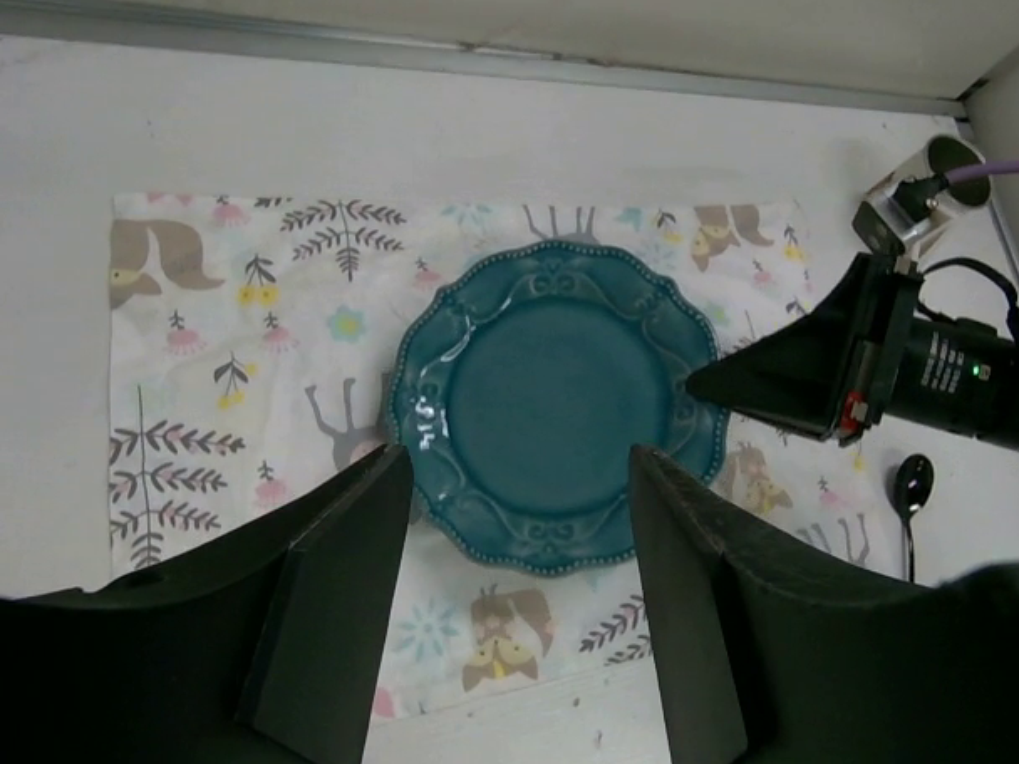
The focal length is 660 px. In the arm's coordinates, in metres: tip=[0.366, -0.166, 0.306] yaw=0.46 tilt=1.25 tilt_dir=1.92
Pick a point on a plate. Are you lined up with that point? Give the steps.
Plate: at (548, 362)
Going straight down, the gripper lands at: (390, 561)
Offset right in the image ≈ 0.085 m
Offset up in the image ≈ 0.118 m
Image right, in the arm's axes = (cos(yaw), sin(yaw)) = (cos(0.46), sin(0.46)) = (0.896, 0.444)
Image up, in the arm's axes = (-sin(yaw), cos(yaw)) = (-0.444, 0.896)
Move = offset right * image right + offset up * image up = 0.085 * (0.896, 0.444) + 0.118 * (-0.444, 0.896) = (0.024, 0.143) m
New position = tip + move = (0.366, -0.166) + (0.024, 0.143) = (0.390, -0.023) m
Length of the move = sqrt(0.024^2 + 0.143^2) = 0.145 m
Lined up (within 0.02 m)? 0.145 >= 0.02, so no
